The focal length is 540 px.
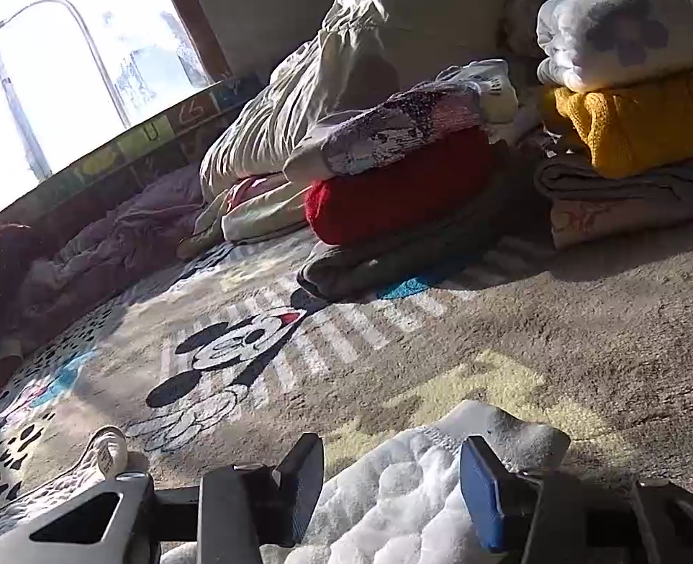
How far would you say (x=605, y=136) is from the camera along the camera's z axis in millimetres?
313

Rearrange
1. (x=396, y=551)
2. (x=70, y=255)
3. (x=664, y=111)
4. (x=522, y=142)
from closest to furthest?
1. (x=396, y=551)
2. (x=664, y=111)
3. (x=522, y=142)
4. (x=70, y=255)

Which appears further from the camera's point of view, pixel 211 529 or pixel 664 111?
pixel 664 111

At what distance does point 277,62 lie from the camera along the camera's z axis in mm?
1723

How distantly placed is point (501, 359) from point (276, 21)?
1726 mm

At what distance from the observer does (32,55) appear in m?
1.537

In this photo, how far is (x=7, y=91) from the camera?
5.067 ft

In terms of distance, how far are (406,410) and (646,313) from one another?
5.51 inches

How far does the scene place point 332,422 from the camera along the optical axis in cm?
30.8

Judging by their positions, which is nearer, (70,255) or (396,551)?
(396,551)

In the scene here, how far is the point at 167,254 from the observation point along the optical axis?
1.335m

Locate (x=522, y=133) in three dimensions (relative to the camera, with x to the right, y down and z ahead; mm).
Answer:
(154, -134, 446)

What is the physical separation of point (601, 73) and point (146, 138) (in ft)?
5.283

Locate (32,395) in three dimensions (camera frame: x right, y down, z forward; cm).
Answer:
(-52.7, 17.8, 77.0)

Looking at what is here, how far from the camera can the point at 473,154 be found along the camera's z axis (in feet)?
1.413

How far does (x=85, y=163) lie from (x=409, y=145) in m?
1.521

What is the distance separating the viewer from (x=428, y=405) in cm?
27.6
